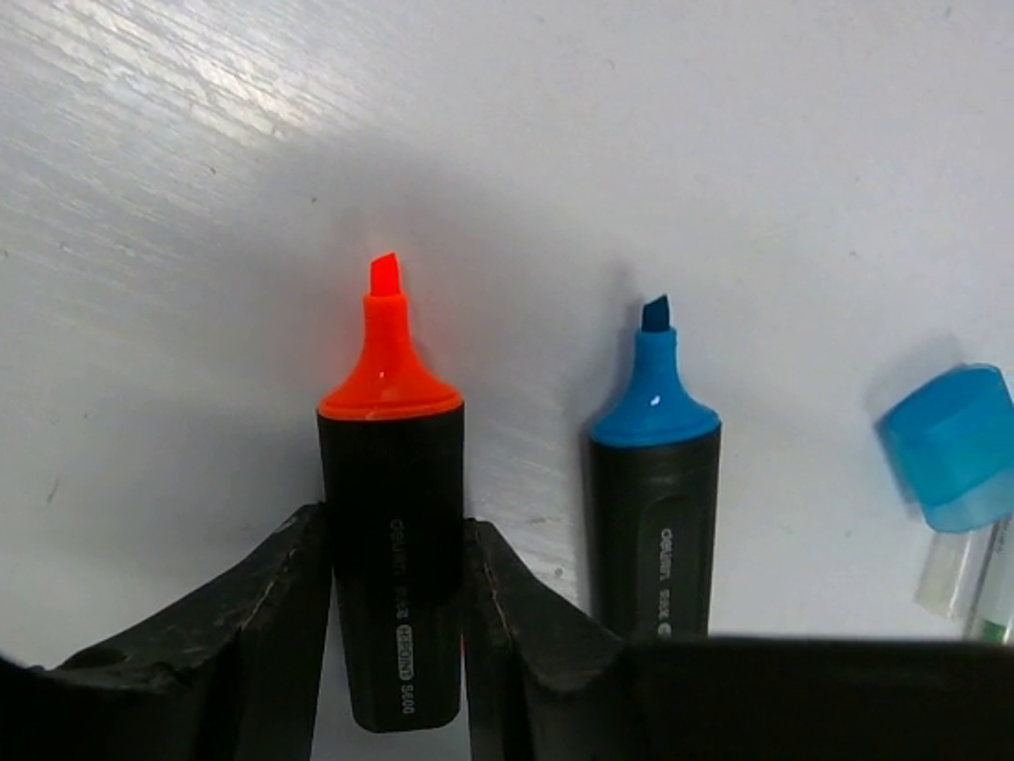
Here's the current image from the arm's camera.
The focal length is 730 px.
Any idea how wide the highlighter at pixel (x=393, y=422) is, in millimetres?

Roughly 26 mm.

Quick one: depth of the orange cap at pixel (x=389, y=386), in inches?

Around 5.1 in.

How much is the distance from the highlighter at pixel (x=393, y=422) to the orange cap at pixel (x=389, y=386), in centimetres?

Estimated: 0.7 cm.

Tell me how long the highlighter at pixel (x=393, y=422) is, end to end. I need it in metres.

Estimated 0.097 m.

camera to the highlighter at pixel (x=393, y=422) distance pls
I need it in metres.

It's 0.128 m away.

